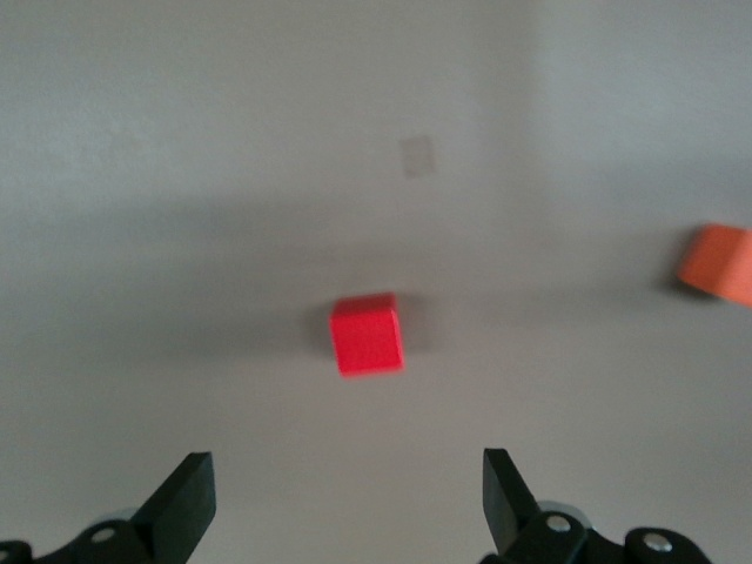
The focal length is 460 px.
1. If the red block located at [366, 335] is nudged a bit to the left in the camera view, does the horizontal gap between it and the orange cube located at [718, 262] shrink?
no
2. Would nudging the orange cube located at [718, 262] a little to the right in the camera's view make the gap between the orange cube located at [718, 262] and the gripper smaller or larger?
larger
